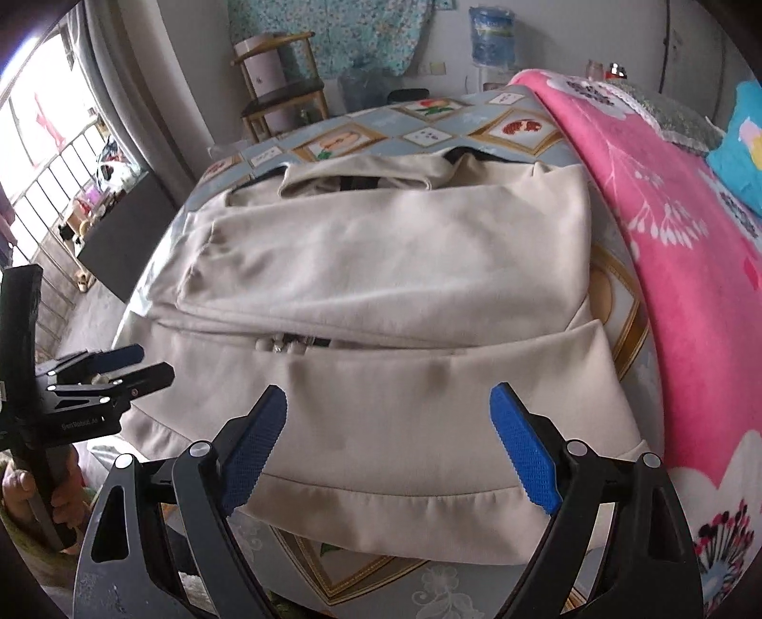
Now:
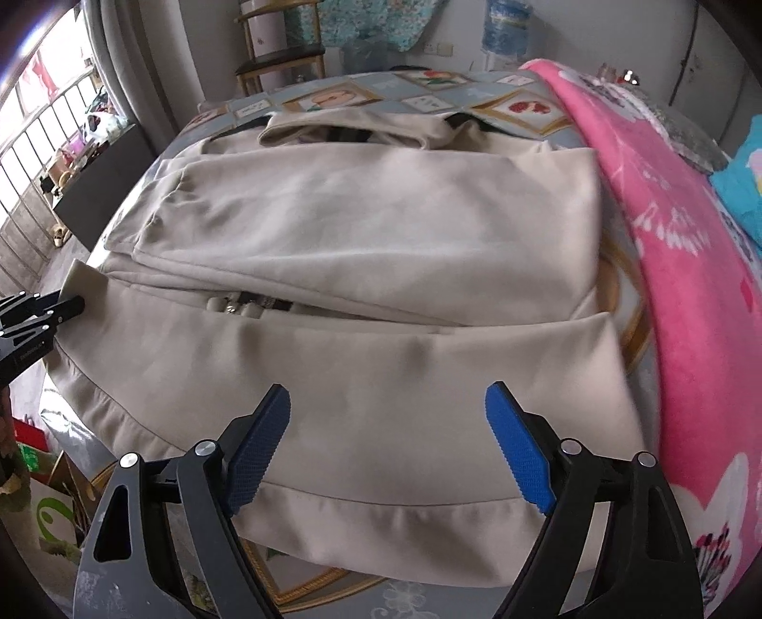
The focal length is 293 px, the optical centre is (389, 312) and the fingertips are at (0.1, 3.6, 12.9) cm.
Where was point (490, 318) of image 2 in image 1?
[494, 337]
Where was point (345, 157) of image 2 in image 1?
[360, 205]
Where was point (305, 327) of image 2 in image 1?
[343, 359]
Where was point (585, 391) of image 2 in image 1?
[580, 393]
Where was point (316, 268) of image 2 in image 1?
[348, 309]
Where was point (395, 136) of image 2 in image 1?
[401, 180]
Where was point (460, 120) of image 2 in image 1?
[458, 154]
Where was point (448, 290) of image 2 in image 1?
[458, 318]
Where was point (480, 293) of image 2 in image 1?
[484, 317]
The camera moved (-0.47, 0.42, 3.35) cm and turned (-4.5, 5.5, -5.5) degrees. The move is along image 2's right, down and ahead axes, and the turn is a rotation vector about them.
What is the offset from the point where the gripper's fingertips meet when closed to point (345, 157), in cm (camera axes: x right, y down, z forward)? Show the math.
Match in image 1: (360, 205)
Lens distortion: too large to triangulate
Estimated depth ≈ 22.4 cm
Right of the camera ≈ -3.7 cm
Down from the camera ≈ -13.2 cm
Offset = (right, down, depth) − fingertips = (-3.7, -13.2, 22.4) − (0.1, 3.6, 12.9) = (-3.8, -16.8, 9.5) cm
Between the fingers? no
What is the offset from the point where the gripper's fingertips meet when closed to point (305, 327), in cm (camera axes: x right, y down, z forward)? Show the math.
Match in image 1: (343, 359)
Lens distortion: small
With the camera's turn undone = (343, 359) rotated by (4.5, -5.5, 5.5) degrees = (311, 330)
Disparity in x = 311 − 305 = 6 px, too small to triangulate
Estimated depth ≈ 15.4 cm
Right of the camera ≈ -4.6 cm
Down from the camera ≈ 0.8 cm
Offset = (right, down, depth) − fingertips = (-4.6, 0.8, 15.4) − (0.1, 3.6, 12.9) = (-4.7, -2.8, 2.5) cm
Between the fingers? no
